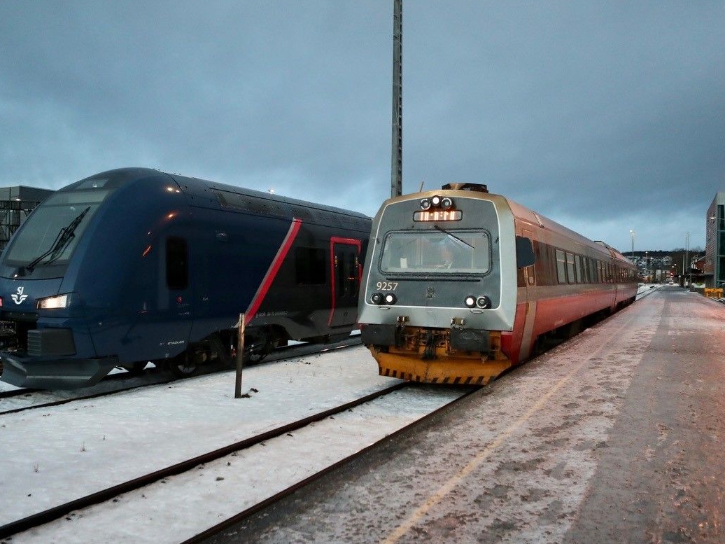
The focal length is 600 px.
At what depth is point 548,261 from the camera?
434 inches

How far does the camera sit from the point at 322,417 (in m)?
7.01

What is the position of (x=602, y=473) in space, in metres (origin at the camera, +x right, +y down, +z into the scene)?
(2.05, 1.72, 5.14)

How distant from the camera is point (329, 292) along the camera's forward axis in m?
12.7

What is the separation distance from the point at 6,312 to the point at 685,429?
8.55 m

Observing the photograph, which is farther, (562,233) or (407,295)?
(562,233)

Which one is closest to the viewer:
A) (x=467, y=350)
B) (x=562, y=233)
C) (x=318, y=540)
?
(x=318, y=540)

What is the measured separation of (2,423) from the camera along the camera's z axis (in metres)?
6.58

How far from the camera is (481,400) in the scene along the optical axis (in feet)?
26.7

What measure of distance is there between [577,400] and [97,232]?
6.78 m

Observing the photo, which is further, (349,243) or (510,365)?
(349,243)

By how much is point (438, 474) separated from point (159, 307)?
5.12m

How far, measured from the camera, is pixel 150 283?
8397 millimetres

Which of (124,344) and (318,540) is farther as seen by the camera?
(124,344)

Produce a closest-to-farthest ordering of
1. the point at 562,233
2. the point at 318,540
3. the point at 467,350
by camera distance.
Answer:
the point at 318,540 < the point at 467,350 < the point at 562,233

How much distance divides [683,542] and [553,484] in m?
1.11

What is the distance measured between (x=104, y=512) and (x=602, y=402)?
6.25 m

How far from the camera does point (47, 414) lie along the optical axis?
280 inches

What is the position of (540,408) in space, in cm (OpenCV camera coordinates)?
(223, 172, 757)

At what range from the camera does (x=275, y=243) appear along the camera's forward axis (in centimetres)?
1111

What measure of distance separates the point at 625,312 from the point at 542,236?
21317 mm

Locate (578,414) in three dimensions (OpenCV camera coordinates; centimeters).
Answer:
(260, 172, 728)

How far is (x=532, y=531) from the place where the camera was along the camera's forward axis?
400cm
